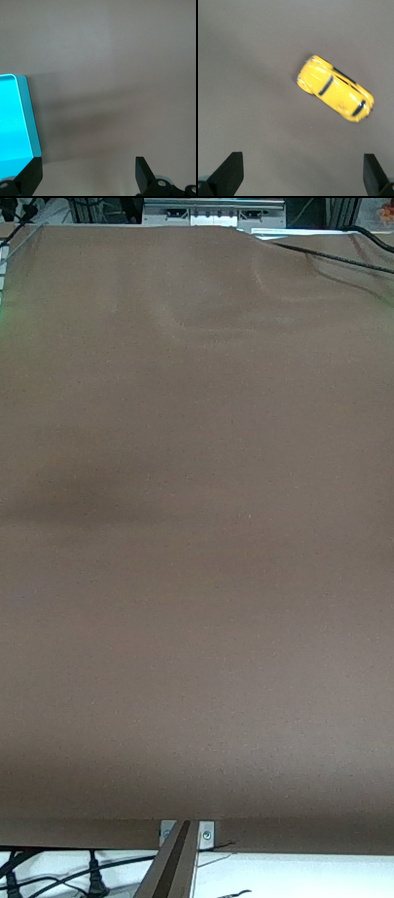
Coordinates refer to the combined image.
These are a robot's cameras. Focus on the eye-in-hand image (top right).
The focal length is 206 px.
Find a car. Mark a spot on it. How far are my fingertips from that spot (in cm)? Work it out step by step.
Where the fingertips would meet: at (304, 157), depth ~ 16.4 cm
Car: at (335, 89), depth ~ 24.9 cm
Ahead = object depth - fingertip depth = 24.9 - 16.4 = 8.5 cm
Right of the fingertips ~ 3.2 cm
Down from the fingertips ~ -5.2 cm
Straight-line distance = sqrt(ahead**2 + right**2 + down**2) = sqrt(8.5**2 + 3.2**2 + (-5.2)**2) = 10.5 cm
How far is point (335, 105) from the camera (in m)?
0.253
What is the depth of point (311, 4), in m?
0.266
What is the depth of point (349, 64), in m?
0.275
